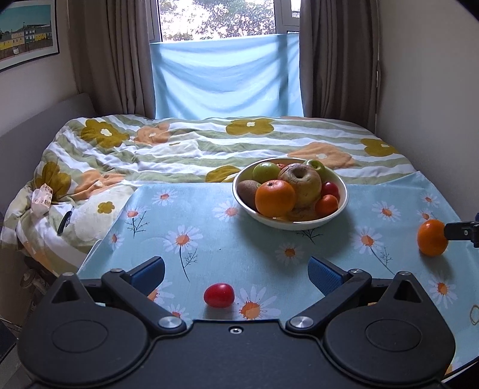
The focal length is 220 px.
In OpenGL-style texture coordinates with v = 0 at the bottom of the image, which has the greater v, the small red tomato at 218,295 or the orange at 275,197?
the orange
Scanning the photo from top to bottom, which of the orange at 275,197 or the small red tomato at 218,295 would you reach last?
the small red tomato
